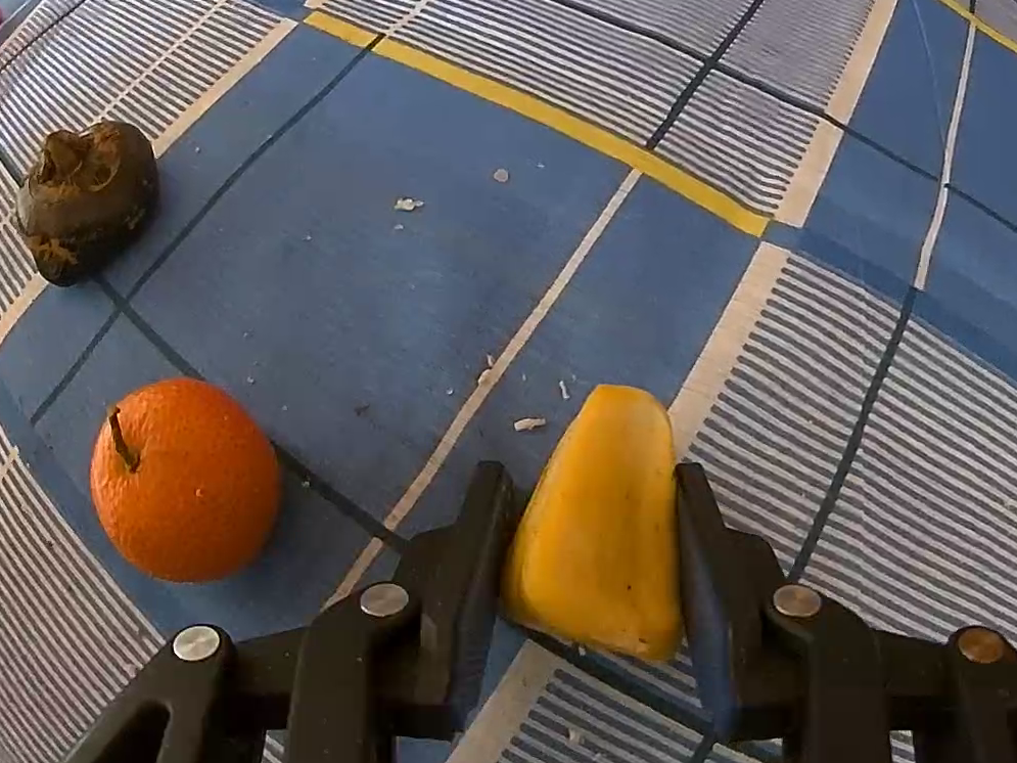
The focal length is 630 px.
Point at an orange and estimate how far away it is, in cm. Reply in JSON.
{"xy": [186, 474], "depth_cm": 8.9}
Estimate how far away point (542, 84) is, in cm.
17.1
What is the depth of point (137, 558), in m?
0.09
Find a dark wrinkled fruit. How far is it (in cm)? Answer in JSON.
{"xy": [89, 196], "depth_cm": 12.5}
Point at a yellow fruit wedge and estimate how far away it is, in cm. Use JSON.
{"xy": [589, 571], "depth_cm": 9.0}
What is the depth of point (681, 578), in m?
0.10
